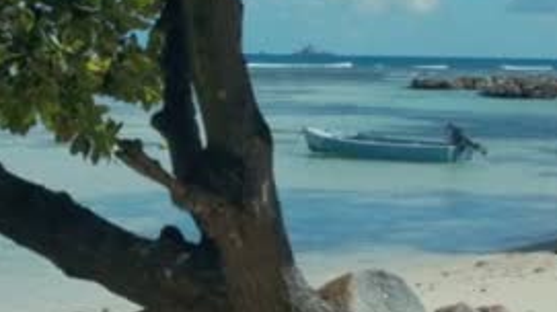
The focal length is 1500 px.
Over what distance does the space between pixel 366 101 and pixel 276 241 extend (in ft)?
198

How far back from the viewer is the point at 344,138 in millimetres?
28644

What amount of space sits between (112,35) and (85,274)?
88cm

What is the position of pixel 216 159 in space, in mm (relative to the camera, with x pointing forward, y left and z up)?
(4650, 191, -10)

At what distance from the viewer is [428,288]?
517 inches

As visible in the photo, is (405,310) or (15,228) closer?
(15,228)

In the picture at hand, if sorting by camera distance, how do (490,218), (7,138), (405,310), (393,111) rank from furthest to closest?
(393,111) > (7,138) > (490,218) > (405,310)

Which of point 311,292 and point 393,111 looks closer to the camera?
point 311,292

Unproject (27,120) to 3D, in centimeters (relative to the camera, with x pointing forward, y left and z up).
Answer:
(517, 87, 12)

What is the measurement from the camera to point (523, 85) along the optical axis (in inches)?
2604

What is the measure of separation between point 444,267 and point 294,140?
63.1 ft

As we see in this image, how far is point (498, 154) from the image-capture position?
106 feet

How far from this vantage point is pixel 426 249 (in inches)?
659

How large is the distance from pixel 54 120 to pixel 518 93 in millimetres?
61217

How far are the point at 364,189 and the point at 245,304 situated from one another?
1847cm

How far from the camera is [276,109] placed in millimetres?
52287

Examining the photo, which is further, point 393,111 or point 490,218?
point 393,111

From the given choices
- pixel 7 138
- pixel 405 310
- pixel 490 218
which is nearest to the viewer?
pixel 405 310

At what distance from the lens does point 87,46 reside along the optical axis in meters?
5.16

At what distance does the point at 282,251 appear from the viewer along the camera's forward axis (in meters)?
4.72

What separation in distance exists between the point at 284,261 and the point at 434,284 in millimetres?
8890

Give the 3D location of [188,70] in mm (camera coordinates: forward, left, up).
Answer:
(4966, 299, 282)

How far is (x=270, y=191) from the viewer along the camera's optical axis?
4719mm
